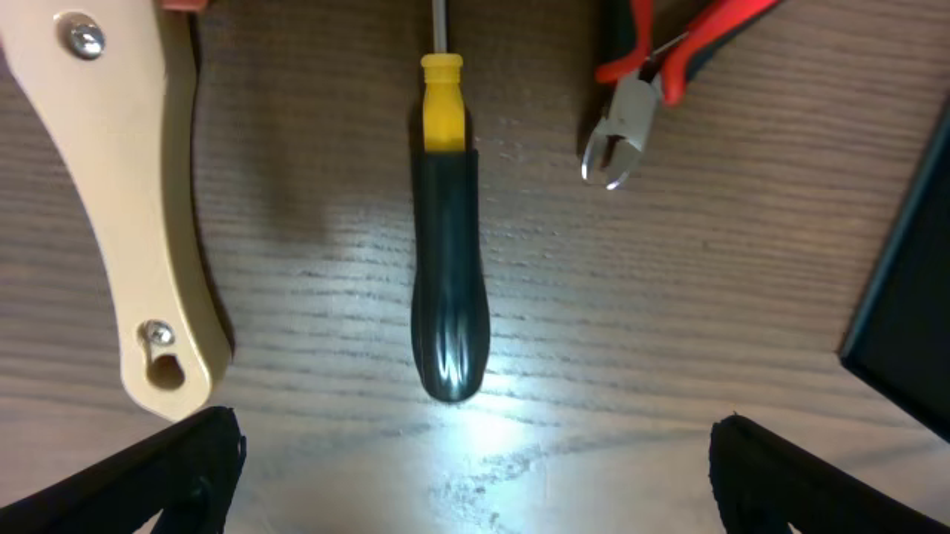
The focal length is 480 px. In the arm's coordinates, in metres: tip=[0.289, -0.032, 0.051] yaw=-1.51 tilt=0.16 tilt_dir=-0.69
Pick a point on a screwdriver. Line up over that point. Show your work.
Screwdriver: pixel (450, 298)
Going straight down, the gripper lands at: (459, 338)
Error right in the picture ≈ -0.001 m
Error up in the picture ≈ 0.011 m
Picture right, in the arm's axes = (cos(yaw), sin(yaw)) = (cos(-1.51), sin(-1.51)) = (0.061, -0.998)
Picture up, in the arm's axes = (-sin(yaw), cos(yaw)) = (0.998, 0.061)
Move = error right × picture right + error up × picture up = -0.001 × (0.061, -0.998) + 0.011 × (0.998, 0.061) = (0.011, 0.002) m
Target = tip + move = (0.289, -0.032) + (0.011, 0.002) = (0.300, -0.030) m
Distance to move = √(0.011² + 0.002²) = 0.011 m
Already lined up (within 0.02 m)? 0.011 < 0.02, so yes
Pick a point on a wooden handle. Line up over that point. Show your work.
Wooden handle: pixel (110, 101)
Going straight down, the gripper lands at: (459, 338)
Error right in the picture ≈ -0.082 m
Error up in the picture ≈ 0.062 m
Picture right, in the arm's axes = (cos(yaw), sin(yaw)) = (cos(-1.51), sin(-1.51)) = (0.061, -0.998)
Picture up, in the arm's axes = (-sin(yaw), cos(yaw)) = (0.998, 0.061)
Move = error right × picture right + error up × picture up = -0.082 × (0.061, -0.998) + 0.062 × (0.998, 0.061) = (0.057, 0.086) m
Target = tip + move = (0.289, -0.032) + (0.057, 0.086) = (0.346, 0.054) m
Distance to move = √(0.057² + 0.086²) = 0.103 m
Already lined up (within 0.02 m)? 0.103 ≥ 0.02, so no
